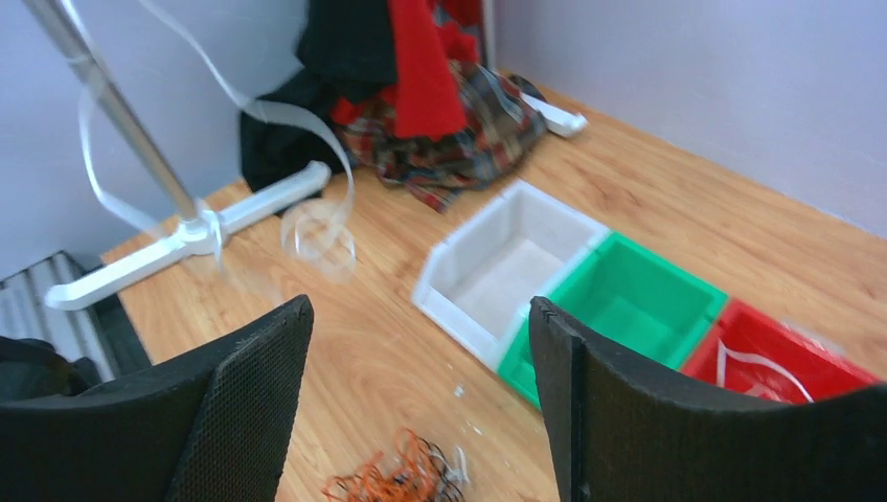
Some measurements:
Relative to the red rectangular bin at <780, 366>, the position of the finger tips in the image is higher.
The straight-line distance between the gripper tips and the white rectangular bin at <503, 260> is 403 mm.
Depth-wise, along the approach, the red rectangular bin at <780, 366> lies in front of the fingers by 93 mm.
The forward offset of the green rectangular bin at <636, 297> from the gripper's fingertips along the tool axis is 188 mm.
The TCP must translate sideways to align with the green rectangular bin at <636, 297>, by 215 mm right.
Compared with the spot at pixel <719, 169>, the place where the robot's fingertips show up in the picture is lower.
